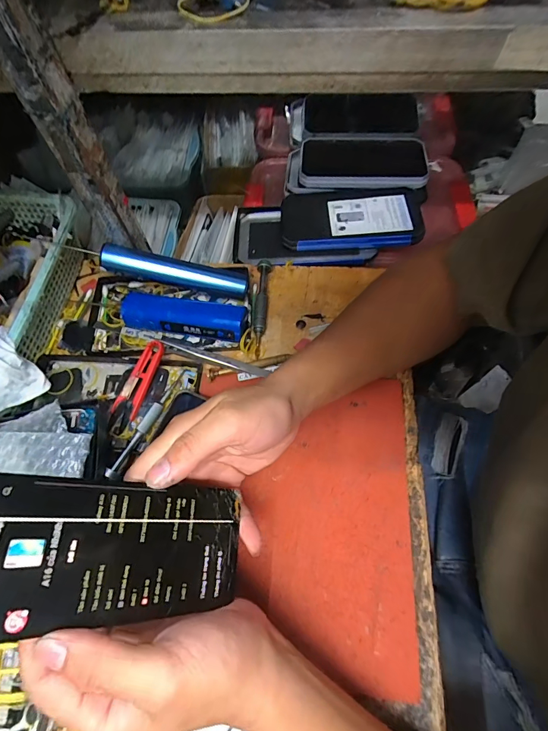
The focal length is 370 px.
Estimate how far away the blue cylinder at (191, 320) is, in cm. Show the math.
Opposite edges: (120, 308), (247, 325)
True size ≈ 13.9 cm
Size in pixels = √((247 − 120)² + (325 − 308)²) = 128 px
Depth = focal length × true size / size in pixels = 370 × 13.9 / 128 = 40.2 cm
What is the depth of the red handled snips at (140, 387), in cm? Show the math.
Opposite edges: (159, 341), (113, 432)
True size ≈ 10.3 cm
Size in pixels = √((159 − 113)² + (432 − 341)²) = 102 px
Depth = focal length × true size / size in pixels = 370 × 10.3 / 102 = 37.4 cm
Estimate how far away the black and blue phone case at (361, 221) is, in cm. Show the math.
Opposite edges: (280, 222), (423, 218)
True size ≈ 18.7 cm
Size in pixels = √((423 − 280)² + (222 − 218)²) = 143 px
Depth = focal length × true size / size in pixels = 370 × 18.7 / 143 = 48.4 cm
